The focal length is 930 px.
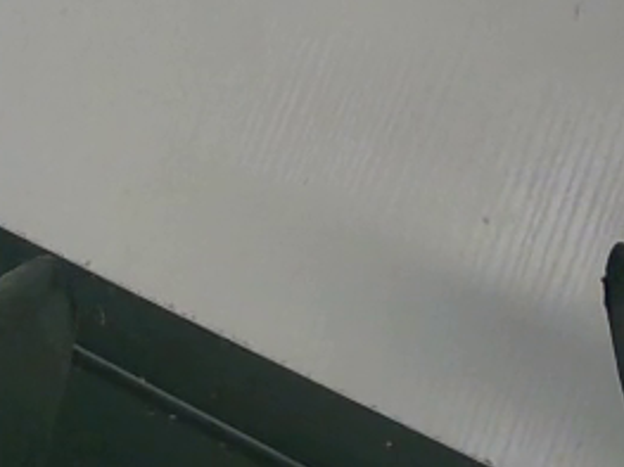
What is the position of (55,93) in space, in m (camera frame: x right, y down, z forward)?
(-0.115, -0.063, 0.415)

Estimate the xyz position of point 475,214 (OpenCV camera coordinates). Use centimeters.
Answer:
(6.1, -0.7, 34.6)

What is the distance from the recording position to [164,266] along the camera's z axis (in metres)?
0.394

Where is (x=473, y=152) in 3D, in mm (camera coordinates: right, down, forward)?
(61, -31, 346)

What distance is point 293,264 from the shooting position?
0.372m

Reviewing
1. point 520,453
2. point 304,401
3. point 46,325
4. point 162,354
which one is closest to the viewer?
point 46,325

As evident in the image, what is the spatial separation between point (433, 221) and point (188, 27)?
0.135 m

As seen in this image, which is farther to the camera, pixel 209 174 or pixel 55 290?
pixel 209 174

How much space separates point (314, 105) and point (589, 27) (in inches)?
4.35

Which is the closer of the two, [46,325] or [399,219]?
[46,325]

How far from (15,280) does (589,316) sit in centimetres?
24.3

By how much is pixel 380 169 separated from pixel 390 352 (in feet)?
0.230

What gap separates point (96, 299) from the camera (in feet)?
1.345

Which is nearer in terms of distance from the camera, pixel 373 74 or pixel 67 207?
pixel 373 74

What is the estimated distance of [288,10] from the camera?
1.229 feet

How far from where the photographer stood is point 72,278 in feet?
1.359

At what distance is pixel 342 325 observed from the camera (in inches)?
14.36

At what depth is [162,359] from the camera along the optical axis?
0.398 metres

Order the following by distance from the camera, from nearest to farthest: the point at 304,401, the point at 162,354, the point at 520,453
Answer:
1. the point at 520,453
2. the point at 304,401
3. the point at 162,354

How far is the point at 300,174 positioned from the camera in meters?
0.372

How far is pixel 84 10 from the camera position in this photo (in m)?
0.411

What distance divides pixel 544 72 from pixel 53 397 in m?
0.245

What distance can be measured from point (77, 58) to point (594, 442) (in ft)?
0.879
